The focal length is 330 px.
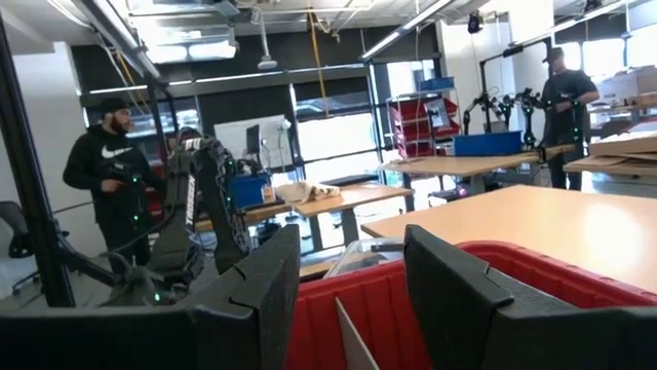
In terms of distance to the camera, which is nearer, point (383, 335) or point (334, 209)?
point (383, 335)

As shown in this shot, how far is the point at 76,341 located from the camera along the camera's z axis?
0.036 metres

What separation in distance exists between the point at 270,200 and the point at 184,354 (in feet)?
8.421

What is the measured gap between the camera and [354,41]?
4.919 meters

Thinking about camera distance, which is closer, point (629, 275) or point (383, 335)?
point (383, 335)

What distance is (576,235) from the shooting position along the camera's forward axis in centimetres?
77.5

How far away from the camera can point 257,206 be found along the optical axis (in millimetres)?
2473

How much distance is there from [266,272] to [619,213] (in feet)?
3.662

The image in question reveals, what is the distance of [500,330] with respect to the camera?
0.057 meters

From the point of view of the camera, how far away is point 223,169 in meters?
0.693

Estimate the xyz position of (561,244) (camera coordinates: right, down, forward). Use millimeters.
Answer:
(525, 139, 745)

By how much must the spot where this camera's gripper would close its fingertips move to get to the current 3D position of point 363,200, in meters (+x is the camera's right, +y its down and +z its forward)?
(0.227, 0.101, 2.007)

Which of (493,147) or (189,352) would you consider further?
(493,147)

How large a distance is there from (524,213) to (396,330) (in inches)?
31.71

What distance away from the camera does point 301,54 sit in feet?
15.665

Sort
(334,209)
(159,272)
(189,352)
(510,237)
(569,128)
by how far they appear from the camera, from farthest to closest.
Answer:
(569,128), (334,209), (510,237), (159,272), (189,352)

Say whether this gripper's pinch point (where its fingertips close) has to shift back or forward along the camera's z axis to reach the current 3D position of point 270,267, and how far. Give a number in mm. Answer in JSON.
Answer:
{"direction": "back", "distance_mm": 34}

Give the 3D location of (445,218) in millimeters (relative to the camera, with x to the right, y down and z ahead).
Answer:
(391, 120, 1105)

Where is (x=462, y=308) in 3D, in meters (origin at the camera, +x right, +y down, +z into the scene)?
(0.028, 0.026, 0.069)

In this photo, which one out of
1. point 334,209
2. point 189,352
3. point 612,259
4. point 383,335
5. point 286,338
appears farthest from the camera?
point 334,209

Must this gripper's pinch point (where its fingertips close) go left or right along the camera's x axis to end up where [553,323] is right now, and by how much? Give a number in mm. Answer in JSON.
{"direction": "right", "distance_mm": 21}

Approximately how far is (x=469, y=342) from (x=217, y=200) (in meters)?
0.682

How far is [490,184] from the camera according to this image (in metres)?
2.968

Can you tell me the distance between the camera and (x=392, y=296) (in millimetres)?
394

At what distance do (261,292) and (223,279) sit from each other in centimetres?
1.0

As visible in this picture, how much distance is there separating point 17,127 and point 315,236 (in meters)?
2.918

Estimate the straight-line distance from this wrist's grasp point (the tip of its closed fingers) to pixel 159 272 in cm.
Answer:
48.7
